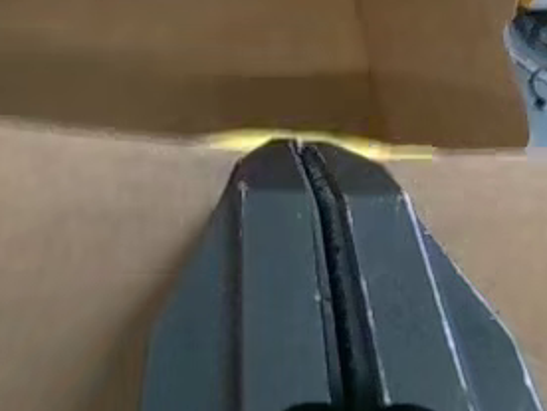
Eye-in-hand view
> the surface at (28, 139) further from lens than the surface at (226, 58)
No
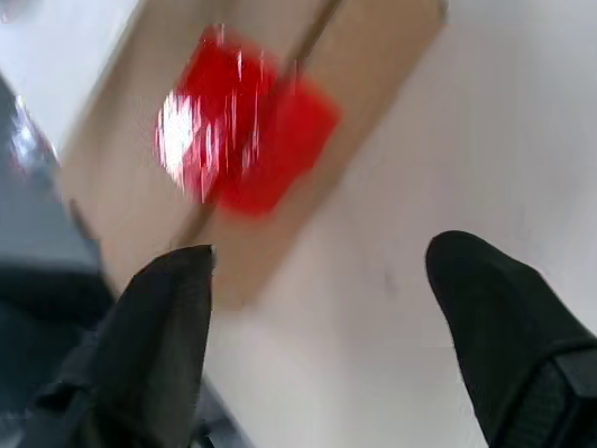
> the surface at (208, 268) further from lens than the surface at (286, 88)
No
